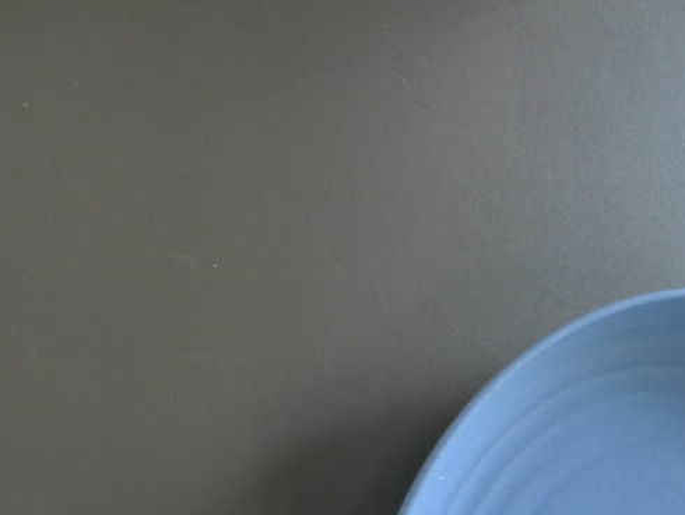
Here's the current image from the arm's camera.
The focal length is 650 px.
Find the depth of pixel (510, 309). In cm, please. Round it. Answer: 21
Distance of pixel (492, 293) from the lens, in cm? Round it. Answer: 21
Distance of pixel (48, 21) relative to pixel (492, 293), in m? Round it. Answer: 0.16
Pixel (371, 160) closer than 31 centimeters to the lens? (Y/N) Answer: Y
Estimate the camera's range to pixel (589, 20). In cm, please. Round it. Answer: 24
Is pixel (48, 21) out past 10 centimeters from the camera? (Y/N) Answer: Y
